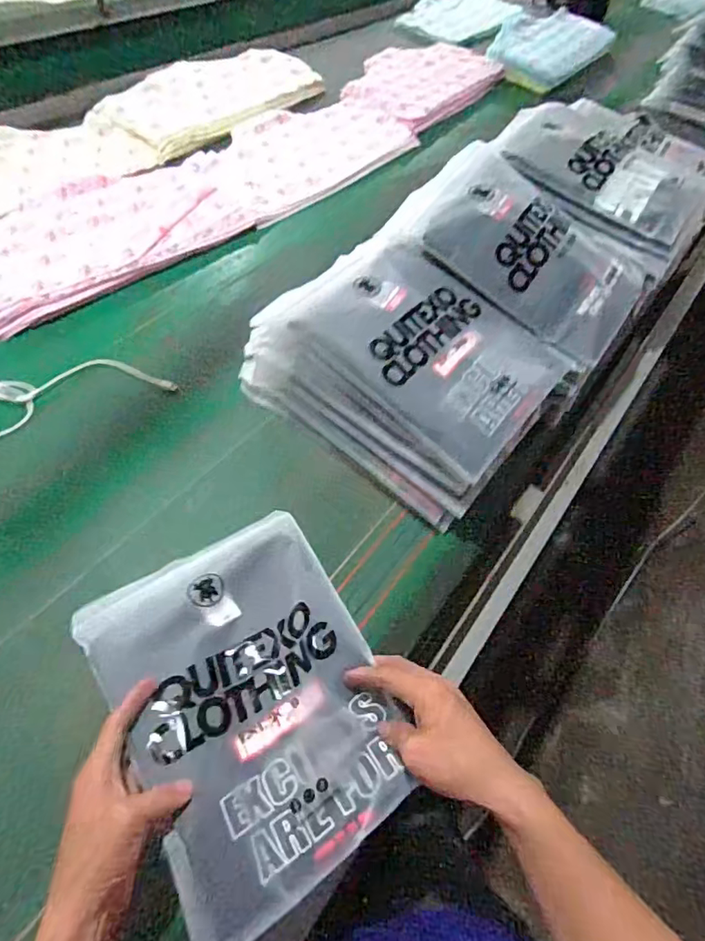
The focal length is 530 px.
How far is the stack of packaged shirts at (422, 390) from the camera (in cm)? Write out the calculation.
Edges: (258, 313), (489, 480)
Actual size ~ 38.7 cm
Apparent size = sqrt((489 - 258)**2 + (480 - 313)**2) = 285 px
Depth = focal length * actual size / apparent size = 530 * 38.7 / 285 = 72.0 cm
